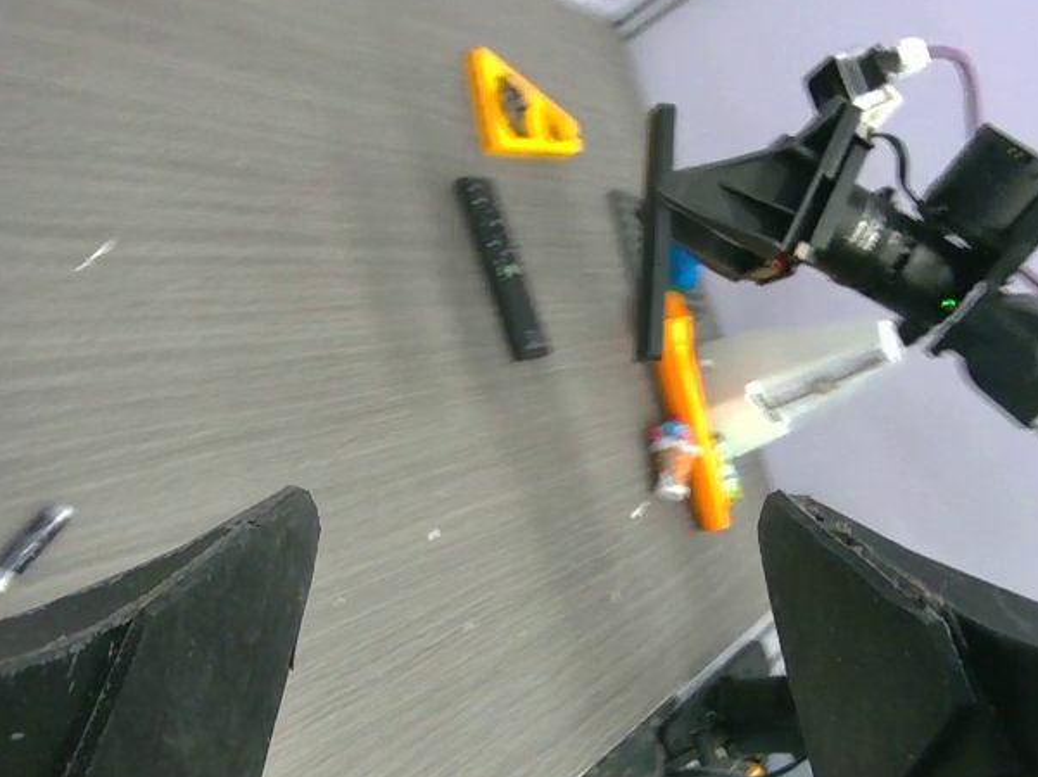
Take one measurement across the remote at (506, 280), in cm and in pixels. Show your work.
Actual size ≈ 15.2 cm
Edge pixels: (470, 176), (533, 357)
Size in the image = sqrt((533 - 470)^2 + (357 - 176)^2) = 192 px
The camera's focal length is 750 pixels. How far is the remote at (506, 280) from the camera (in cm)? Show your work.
Depth = focal length * actual size / size in the image = 750 * 15.2 / 192 = 59.4 cm
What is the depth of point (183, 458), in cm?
36.7
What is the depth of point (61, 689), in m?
0.07
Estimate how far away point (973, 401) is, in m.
0.78
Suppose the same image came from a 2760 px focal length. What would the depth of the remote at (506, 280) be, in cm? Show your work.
Depth = focal length * actual size / size in the image = 2760 * 15.2 / 192 = 218.5 cm
